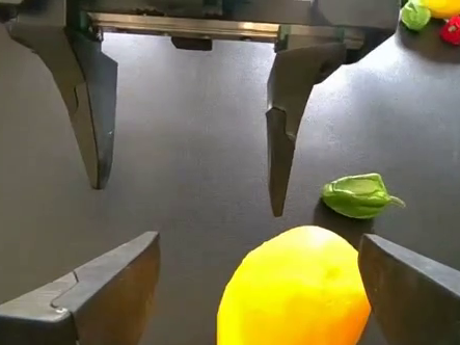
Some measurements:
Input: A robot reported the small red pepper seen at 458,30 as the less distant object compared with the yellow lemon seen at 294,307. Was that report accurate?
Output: no
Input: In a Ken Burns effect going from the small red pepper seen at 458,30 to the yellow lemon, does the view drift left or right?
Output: left
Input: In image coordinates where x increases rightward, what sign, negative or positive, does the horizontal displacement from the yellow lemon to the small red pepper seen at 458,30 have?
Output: positive
